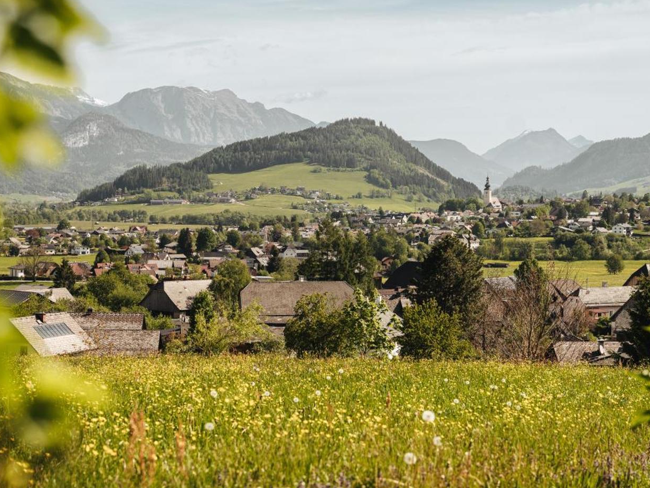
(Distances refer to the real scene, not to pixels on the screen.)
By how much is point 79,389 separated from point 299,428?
596 cm

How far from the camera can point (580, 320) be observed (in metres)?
69.1

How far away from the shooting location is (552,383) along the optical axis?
12227mm

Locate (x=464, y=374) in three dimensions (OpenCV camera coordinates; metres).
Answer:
(2.70, 2.51, 13.15)

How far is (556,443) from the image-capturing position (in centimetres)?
701

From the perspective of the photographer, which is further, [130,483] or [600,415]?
[600,415]

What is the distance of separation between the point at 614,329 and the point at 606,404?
67.8 metres

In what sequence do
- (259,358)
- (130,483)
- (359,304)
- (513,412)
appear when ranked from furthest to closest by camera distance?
(359,304), (259,358), (513,412), (130,483)

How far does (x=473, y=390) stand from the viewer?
36.0ft

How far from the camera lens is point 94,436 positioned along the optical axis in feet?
21.9

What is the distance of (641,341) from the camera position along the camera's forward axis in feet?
117

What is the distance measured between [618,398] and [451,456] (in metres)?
5.74

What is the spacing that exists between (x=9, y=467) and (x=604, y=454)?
5857 mm

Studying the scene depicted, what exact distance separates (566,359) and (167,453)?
48.9m

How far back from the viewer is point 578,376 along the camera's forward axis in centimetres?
1378

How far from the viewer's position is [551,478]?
6049 mm

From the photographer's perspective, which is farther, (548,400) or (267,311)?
(267,311)

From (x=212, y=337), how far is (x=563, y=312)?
42.8 m

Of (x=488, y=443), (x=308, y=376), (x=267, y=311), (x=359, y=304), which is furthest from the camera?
(x=267, y=311)

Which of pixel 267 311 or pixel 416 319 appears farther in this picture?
pixel 267 311

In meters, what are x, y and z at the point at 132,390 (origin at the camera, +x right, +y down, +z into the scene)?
(-2.66, 2.02, 9.50)

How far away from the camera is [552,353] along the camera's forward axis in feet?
162

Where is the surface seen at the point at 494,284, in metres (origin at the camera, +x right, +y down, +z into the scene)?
(18.62, 4.46, 74.21)
